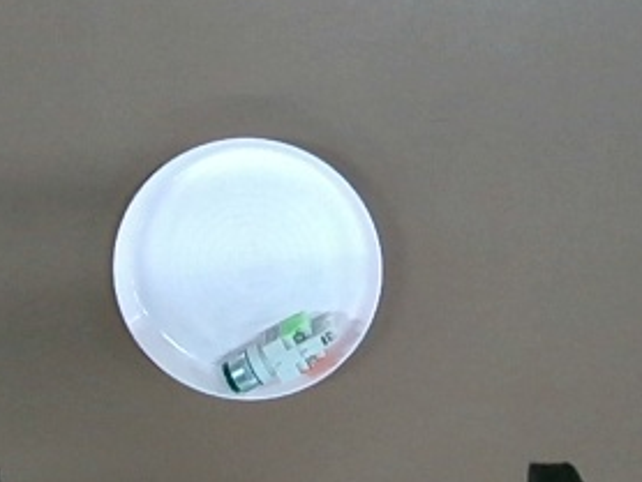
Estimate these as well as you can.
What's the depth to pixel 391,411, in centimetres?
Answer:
65.5 centimetres
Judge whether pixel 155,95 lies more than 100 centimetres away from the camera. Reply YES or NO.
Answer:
NO
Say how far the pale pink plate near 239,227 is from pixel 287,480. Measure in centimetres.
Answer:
19.2 centimetres
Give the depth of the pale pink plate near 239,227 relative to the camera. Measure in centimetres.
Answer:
62.1 centimetres
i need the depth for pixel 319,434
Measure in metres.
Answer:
0.659 metres
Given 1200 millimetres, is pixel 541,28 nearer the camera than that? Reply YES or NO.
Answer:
YES
